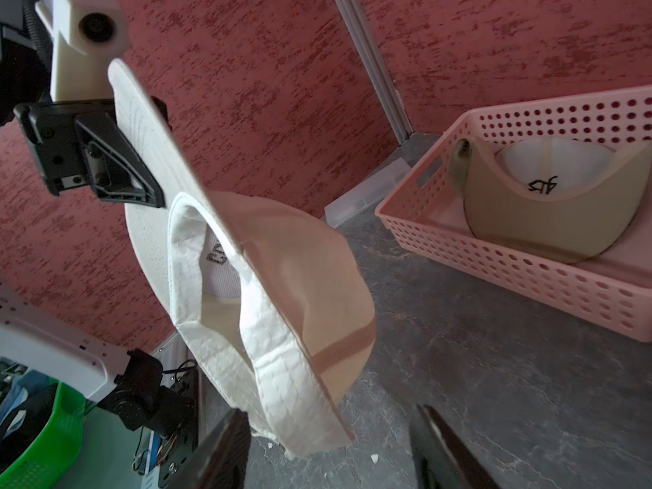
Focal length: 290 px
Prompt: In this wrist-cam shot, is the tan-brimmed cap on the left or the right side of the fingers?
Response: right

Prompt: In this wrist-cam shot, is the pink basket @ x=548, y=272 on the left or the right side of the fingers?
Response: right

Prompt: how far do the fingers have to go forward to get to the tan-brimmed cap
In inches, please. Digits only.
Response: 11.4

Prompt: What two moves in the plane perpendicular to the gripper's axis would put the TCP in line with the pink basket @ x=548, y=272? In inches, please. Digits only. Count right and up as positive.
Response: (8.2, -1.9)

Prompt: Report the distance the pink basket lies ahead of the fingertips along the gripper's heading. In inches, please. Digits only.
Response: 7.1

